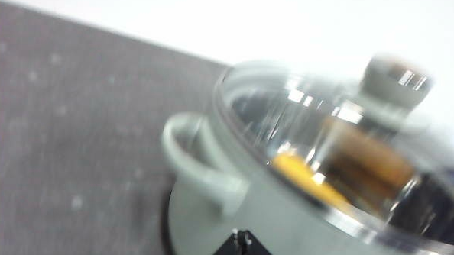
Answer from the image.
Please estimate how far the steamer at pixel (298, 225) lies ahead of the gripper tips along its pointing axis. -> 1.9 in.
how far is the steamer at pixel (298, 225) off the gripper centerline, left or right? -> 1.2 in to the right.
